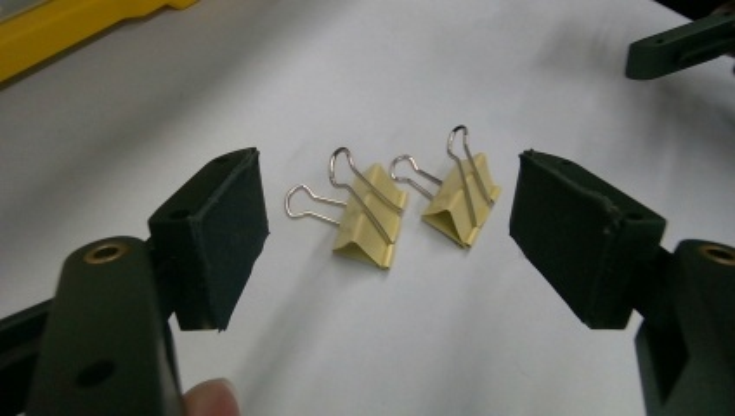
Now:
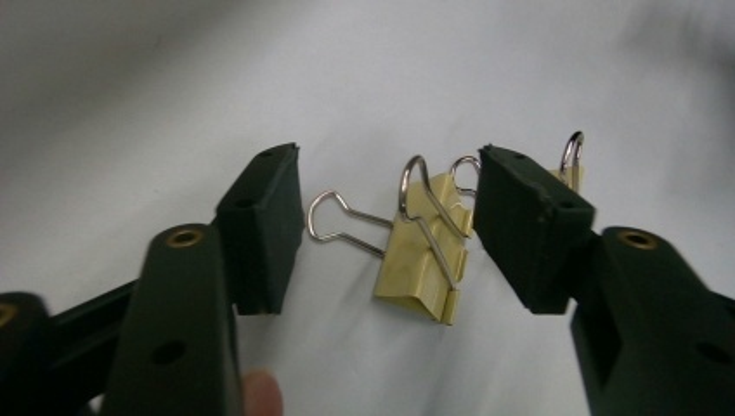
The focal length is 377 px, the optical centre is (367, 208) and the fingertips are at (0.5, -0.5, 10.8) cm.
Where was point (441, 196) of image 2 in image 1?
[372, 179]
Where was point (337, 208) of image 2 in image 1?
[306, 196]
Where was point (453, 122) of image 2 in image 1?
[393, 132]
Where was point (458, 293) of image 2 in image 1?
[393, 246]
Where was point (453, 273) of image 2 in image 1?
[389, 232]
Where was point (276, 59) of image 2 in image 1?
[260, 100]
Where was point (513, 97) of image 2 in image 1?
[442, 111]
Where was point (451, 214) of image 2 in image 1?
[384, 191]
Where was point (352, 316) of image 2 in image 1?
[319, 267]
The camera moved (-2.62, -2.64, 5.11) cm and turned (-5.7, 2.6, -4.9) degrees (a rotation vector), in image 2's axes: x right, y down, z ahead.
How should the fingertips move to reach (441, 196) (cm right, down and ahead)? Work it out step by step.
In image 1: (372, 179)
Lens distortion: small
Corrected for the turn = (372, 179) rotated by (5.7, -2.6, 4.9) degrees = (359, 141)
Shift in x = 359 − 441 = -82 px
Pixels from centre = 359 − 367 = -8 px
Depth = (focal length × move right − pixels from centre × move ahead) / shift = (377 × (-2.62) − (-8) × 5.11) / (-82) = (-987.74 − (-40.88)) / (-82) = -946.86 / (-82) = 11.5 cm
Right of the camera = (x − centre x) × depth / focal length = (441 − 367) × 11.5 / 377 = 2.3 cm
Down from the camera = (y − centre y) × depth / focal length = (196 − 208) × 11.5 / 377 = -0.4 cm
From the fingertips = (right, down, depth) − fingertips = (2.3, -0.4, 11.5) − (0.5, -0.5, 10.8) = (1.8, 0.1, 0.7) cm
Between the fingers? maybe
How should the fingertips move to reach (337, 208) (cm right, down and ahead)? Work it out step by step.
In image 1: (306, 196)
Lens distortion: small
Corrected for the turn = (306, 196) rotated by (5.7, -2.6, 4.9) degrees = (291, 152)
Shift in y = 152 − 208 = -56 px
Pixels from centre = 152 − 208 = -56 px
Depth = (focal length × move down − pixels from centre × move ahead) / shift = (377 × (-2.64) − (-56) × 5.11) / (-56) = (-995.28 − (-286.16)) / (-56) = -709.12 / (-56) = 12.7 cm
Right of the camera = (x − centre x) × depth / focal length = (337 − 367) × 12.7 / 377 = -1.0 cm
Down from the camera = (y − centre y) × depth / focal length = (208 − 208) × 12.7 / 377 = 0.0 cm
From the fingertips = (right, down, depth) − fingertips = (-1.0, 0.0, 12.7) − (0.5, -0.5, 10.8) = (-1.5, 0.5, 1.9) cm
Between the fingers? no
